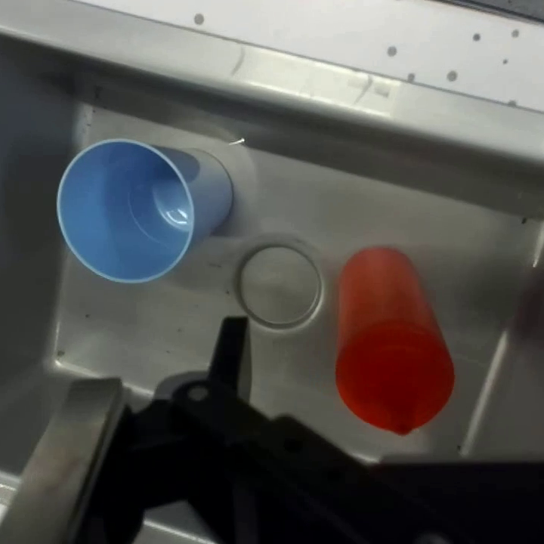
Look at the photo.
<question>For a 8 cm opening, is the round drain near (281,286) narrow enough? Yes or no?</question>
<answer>Yes.</answer>
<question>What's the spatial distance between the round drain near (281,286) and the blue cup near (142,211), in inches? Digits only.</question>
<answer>2.6</answer>
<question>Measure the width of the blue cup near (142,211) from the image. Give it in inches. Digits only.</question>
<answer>2.3</answer>
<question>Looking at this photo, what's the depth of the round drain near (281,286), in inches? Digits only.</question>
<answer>9.7</answer>
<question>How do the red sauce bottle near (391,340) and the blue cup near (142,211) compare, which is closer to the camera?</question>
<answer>red sauce bottle</answer>
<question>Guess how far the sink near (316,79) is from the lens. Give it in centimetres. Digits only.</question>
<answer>16.5</answer>
